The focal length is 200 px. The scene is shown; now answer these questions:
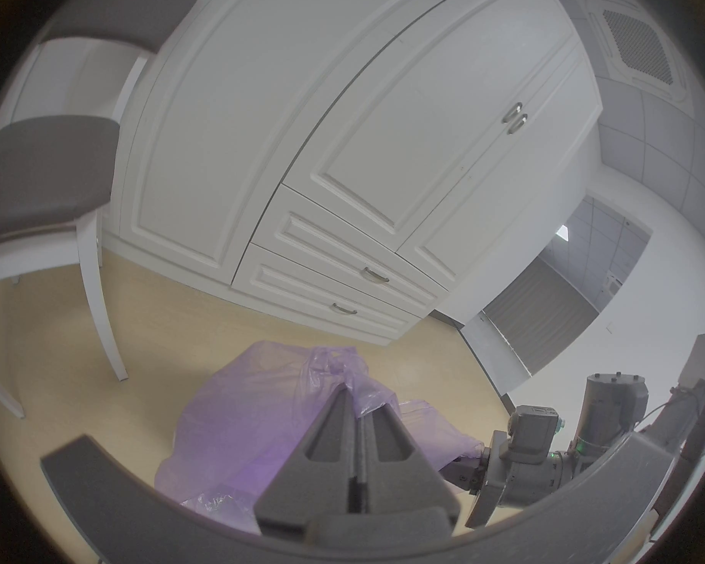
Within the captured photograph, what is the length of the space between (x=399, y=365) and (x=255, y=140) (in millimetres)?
1087

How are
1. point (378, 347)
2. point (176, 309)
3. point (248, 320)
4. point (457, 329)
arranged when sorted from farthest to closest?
1. point (457, 329)
2. point (378, 347)
3. point (248, 320)
4. point (176, 309)

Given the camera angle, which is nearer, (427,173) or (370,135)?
(370,135)

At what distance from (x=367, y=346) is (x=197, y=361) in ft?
2.344

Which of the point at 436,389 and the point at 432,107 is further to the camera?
the point at 436,389

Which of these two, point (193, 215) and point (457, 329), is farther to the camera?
point (457, 329)

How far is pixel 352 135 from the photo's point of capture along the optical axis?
1.289ft

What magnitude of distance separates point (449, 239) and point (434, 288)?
0.231m

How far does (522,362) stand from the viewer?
423.1cm

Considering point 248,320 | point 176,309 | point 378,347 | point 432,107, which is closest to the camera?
point 432,107

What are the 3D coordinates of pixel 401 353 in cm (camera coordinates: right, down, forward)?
(27.8, 41.1, 108.3)

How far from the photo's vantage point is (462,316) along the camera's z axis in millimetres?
2111

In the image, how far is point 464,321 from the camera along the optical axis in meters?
2.206

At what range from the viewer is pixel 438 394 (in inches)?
39.11

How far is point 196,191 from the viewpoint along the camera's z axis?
0.383m

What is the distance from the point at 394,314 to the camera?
849 millimetres

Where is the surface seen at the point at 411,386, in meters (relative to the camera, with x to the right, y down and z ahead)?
(0.295, 0.529, 0.909)

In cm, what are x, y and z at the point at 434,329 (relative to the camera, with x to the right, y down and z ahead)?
(75.5, 44.0, 173.2)

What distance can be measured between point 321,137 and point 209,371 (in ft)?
2.086

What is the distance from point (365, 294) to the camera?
727 millimetres

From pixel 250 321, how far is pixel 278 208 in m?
0.396

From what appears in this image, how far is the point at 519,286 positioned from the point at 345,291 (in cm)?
689.3

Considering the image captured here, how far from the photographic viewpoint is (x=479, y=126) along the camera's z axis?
1.336ft
